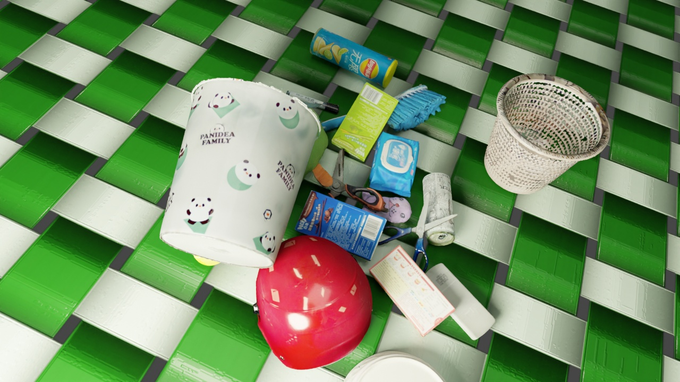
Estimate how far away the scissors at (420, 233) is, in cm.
94.7
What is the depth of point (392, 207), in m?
0.977
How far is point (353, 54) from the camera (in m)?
1.168
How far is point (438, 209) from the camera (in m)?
0.971
